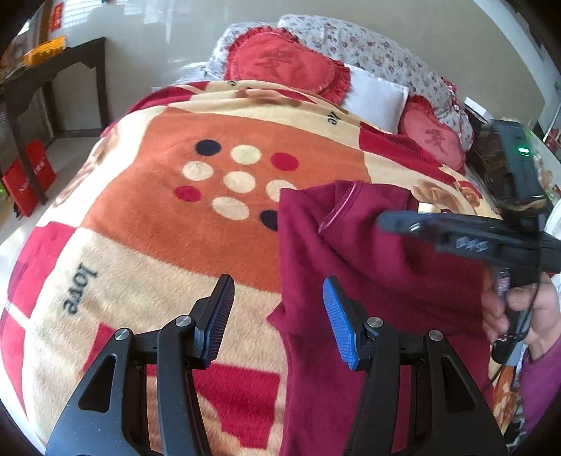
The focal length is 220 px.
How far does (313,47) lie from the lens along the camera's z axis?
0.61 m

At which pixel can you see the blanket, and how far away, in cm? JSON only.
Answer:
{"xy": [147, 245], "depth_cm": 18.5}

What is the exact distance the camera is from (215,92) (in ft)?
1.16

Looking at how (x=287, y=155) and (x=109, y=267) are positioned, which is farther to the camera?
(x=287, y=155)

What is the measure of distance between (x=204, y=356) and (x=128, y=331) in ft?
0.11

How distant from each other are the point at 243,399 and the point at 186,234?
16.5 cm

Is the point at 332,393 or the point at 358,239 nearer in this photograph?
the point at 332,393

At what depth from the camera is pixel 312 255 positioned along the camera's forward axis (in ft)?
0.66

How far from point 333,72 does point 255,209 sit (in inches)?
24.77

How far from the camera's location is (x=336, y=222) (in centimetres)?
20.7

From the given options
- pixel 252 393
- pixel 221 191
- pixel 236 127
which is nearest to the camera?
pixel 252 393

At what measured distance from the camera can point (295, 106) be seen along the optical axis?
338mm

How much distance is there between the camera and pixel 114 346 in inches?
2.18

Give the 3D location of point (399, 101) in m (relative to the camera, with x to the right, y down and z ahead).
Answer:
(0.485, -0.509, 0.646)

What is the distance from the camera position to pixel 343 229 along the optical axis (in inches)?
7.92

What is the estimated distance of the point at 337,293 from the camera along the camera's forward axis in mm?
99

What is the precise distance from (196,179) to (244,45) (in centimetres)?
69.7

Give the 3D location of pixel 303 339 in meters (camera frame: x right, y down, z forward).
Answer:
(0.022, 0.093, 0.168)
